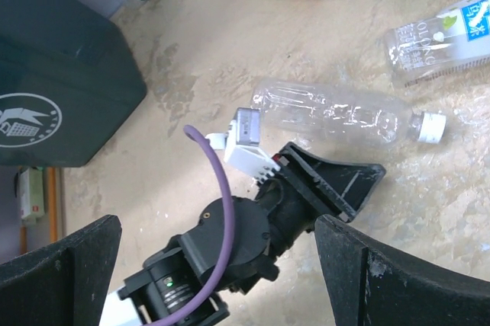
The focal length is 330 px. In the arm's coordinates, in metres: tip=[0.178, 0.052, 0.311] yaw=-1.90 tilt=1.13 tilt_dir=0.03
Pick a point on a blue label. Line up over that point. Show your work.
Blue label: pixel (476, 28)
Where the gripper would land: (371, 222)
Gap right in the picture: about 0.113 m
Gap up in the picture: about 0.173 m
Picture right, in the arm's axes = (cos(yaw), sin(yaw)) = (cos(-1.90), sin(-1.90)) = (-0.323, -0.946)
Picture up, in the arm's axes = (-sin(yaw), cos(yaw)) = (0.946, -0.323)
Move = gap right * picture right + gap up * picture up = 0.113 * (-0.323, -0.946) + 0.173 * (0.946, -0.323) = (0.127, -0.163) m
Target = tip + move = (0.178, 0.052) + (0.127, -0.163) = (0.305, -0.111) m
Distance to move = sqrt(0.127^2 + (-0.163)^2) = 0.207 m
Lined up to begin with (within 0.02 m)? 0.207 >= 0.02, so no
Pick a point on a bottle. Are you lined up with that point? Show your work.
Bottle: pixel (356, 117)
Where the gripper would land: (371, 222)
Gap right in the picture: about 0.003 m
Gap up in the picture: about 0.114 m
Picture right, in the arm's axes = (cos(yaw), sin(yaw)) = (cos(-1.90), sin(-1.90)) = (-0.323, -0.946)
Picture up, in the arm's axes = (-sin(yaw), cos(yaw)) = (0.946, -0.323)
Move = gap right * picture right + gap up * picture up = 0.003 * (-0.323, -0.946) + 0.114 * (0.946, -0.323) = (0.107, -0.040) m
Target = tip + move = (0.178, 0.052) + (0.107, -0.040) = (0.285, 0.012) m
Distance to move = sqrt(0.107^2 + (-0.040)^2) = 0.114 m
Lined up (within 0.02 m)? 0.114 >= 0.02, so no
